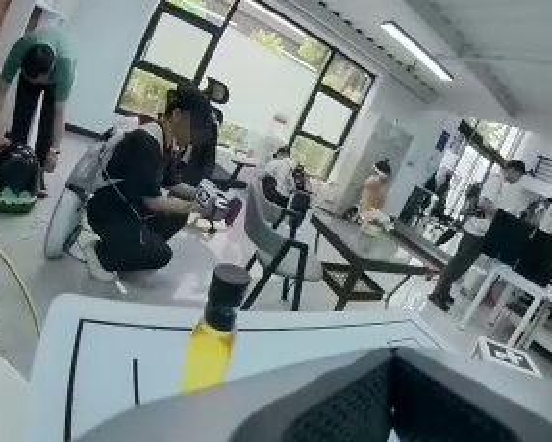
Okay, how far behind pixel (360, 241) does pixel (479, 22) sit? 28 centimetres
In this picture, how far from the camera is pixel (472, 129)? 375 centimetres
Pixel (472, 129) is how far from pixel (133, 66)? 502 centimetres
Depth reading at pixel (287, 49)? 404 centimetres
Please report the distance between the lens and pixel (133, 66). 370 centimetres
